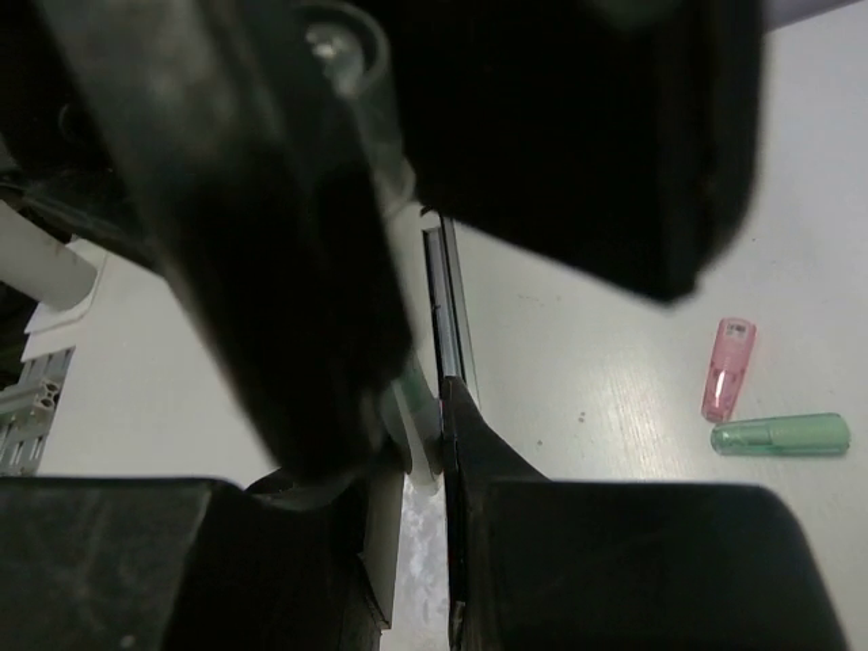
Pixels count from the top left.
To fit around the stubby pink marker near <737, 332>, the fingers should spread 2.5 cm.
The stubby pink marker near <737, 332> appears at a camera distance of 41.2 cm.
